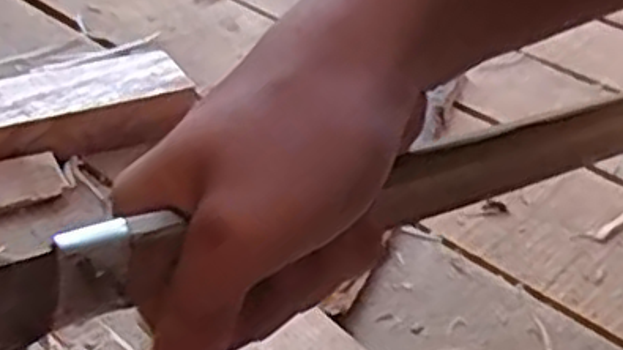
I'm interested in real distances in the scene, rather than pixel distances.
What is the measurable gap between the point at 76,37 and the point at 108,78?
113mm

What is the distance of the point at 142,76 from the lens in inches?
19.54

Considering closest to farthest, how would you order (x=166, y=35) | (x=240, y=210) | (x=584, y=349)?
(x=240, y=210) → (x=584, y=349) → (x=166, y=35)

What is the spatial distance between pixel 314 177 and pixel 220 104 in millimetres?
33

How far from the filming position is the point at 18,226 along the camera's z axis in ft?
1.42

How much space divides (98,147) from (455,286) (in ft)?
0.65

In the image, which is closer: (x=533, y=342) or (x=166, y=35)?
(x=533, y=342)

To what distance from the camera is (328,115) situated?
22.5 centimetres

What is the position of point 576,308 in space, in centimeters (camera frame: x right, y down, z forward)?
(12.1, 6.1, 42.2)

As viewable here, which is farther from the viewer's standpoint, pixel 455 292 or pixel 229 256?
pixel 455 292

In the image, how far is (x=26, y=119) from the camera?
1.499 ft

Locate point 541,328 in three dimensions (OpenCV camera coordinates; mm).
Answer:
(101, 67, 405)

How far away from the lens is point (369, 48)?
232 millimetres

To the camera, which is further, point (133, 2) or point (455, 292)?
point (133, 2)

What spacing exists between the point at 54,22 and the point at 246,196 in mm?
437

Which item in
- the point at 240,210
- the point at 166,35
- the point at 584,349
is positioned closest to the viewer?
the point at 240,210

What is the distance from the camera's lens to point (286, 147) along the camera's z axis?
0.22 metres

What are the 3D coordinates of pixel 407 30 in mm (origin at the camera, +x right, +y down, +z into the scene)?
(25, -38, 237)

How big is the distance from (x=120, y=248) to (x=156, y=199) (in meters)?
0.02

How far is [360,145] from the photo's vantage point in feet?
0.74

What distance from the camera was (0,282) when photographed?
214 millimetres

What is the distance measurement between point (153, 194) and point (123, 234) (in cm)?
1.8

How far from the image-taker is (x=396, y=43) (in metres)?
0.23
